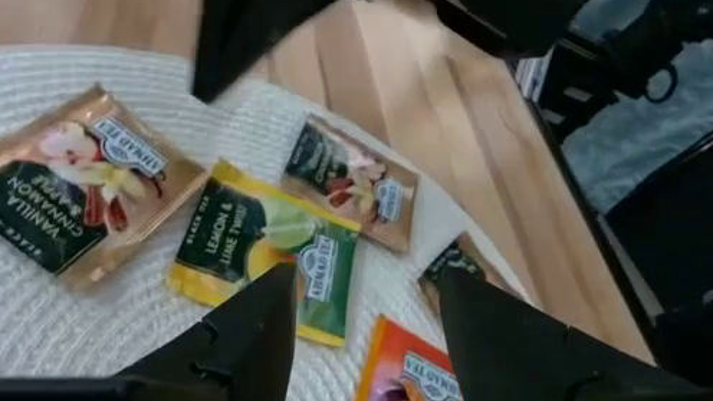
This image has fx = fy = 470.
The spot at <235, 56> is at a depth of 16.8 centimeters.
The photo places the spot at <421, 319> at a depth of 22.6 centimeters.
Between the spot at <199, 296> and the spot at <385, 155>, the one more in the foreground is the spot at <199, 296>.
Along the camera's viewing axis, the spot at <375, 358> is 19.9 centimeters out.
